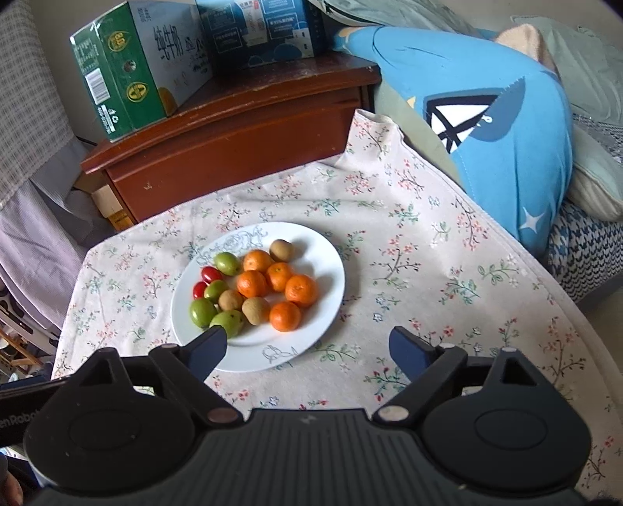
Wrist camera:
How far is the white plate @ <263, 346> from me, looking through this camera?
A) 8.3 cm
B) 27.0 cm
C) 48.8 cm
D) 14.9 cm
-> B
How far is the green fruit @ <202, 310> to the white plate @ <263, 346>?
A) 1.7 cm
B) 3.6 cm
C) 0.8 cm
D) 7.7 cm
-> D
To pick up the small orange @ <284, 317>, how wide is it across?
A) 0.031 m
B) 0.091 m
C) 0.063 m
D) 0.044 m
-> A
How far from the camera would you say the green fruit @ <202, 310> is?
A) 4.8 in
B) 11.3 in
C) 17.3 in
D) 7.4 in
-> B
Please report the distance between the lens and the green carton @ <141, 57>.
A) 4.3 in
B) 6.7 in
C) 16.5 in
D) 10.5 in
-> D
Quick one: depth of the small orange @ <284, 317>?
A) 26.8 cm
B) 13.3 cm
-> A
